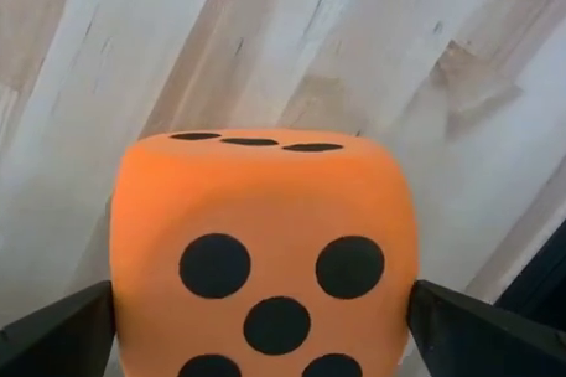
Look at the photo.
lateral and vertical end effector move to the orange-red die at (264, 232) ... left 0.00 m, then up 0.02 m
